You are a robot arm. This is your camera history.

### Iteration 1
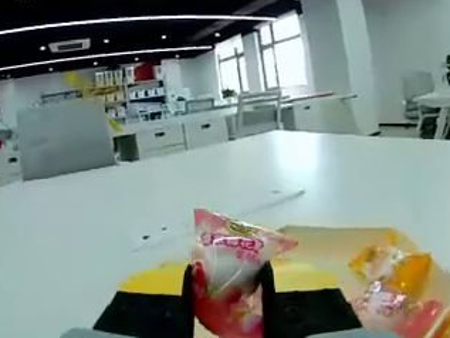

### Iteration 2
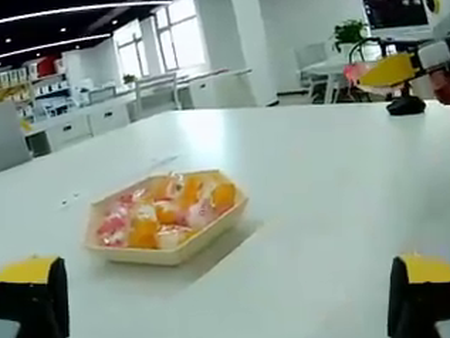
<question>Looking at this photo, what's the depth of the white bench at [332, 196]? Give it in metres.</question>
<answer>roughly 0.361 m</answer>
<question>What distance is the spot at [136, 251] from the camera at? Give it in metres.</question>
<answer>roughly 0.284 m</answer>
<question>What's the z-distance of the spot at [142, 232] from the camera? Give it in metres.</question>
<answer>roughly 0.302 m</answer>
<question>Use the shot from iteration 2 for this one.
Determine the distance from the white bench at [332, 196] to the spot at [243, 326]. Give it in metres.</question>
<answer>roughly 0.210 m</answer>
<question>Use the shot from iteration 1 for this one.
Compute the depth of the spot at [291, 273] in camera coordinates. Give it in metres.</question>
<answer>roughly 0.093 m</answer>
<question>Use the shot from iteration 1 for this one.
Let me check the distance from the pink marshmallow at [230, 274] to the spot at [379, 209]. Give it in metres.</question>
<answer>roughly 0.346 m</answer>
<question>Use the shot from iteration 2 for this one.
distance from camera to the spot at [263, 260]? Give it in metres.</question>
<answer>roughly 0.284 m</answer>
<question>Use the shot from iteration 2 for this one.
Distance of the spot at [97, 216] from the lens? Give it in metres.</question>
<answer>roughly 0.379 m</answer>
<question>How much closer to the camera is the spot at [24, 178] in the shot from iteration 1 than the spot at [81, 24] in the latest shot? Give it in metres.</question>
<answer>3.787 m</answer>
